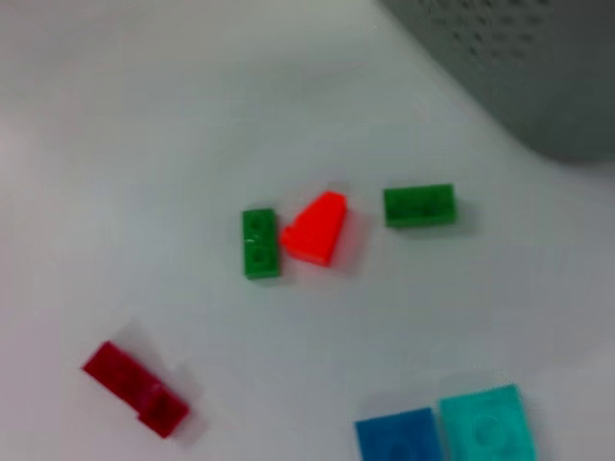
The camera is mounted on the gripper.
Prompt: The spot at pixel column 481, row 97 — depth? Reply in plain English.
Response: That's 277 millimeters.

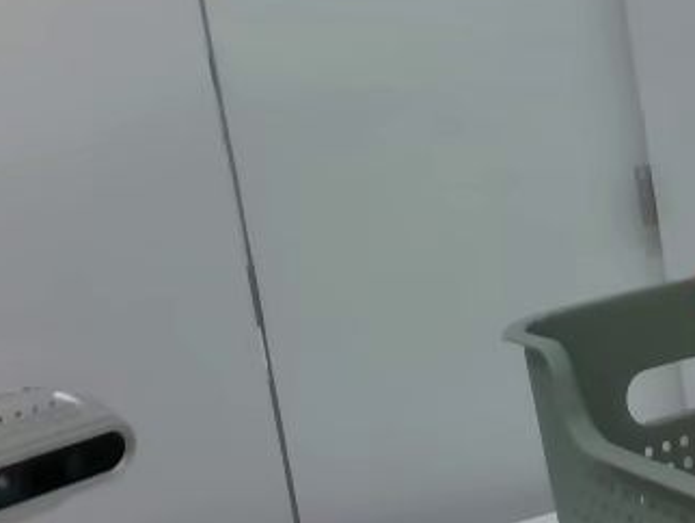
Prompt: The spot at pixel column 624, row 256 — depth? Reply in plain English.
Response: That's 981 millimeters.

